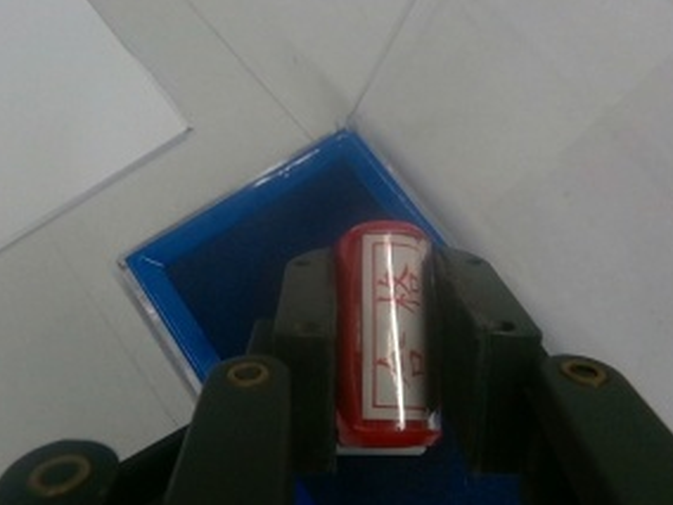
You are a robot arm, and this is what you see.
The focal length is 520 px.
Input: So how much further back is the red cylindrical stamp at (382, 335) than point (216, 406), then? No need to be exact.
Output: Depth difference is 3 centimetres.
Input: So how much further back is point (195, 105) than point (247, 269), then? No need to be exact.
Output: Depth difference is 4 centimetres.
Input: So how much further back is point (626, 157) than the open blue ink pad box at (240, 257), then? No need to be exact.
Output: Depth difference is 4 centimetres.
